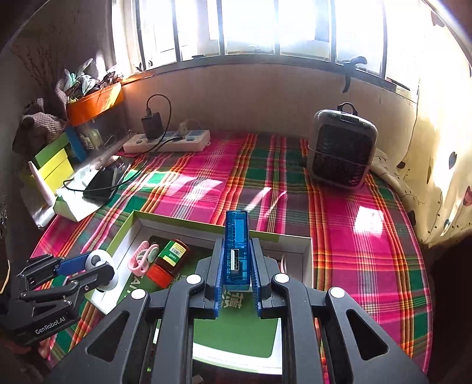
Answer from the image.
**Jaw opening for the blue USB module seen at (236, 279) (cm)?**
approximately 1.5 cm

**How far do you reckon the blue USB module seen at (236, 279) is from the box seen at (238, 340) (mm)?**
approximately 105 mm

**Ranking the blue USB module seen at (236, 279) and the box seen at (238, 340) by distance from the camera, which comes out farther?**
the box

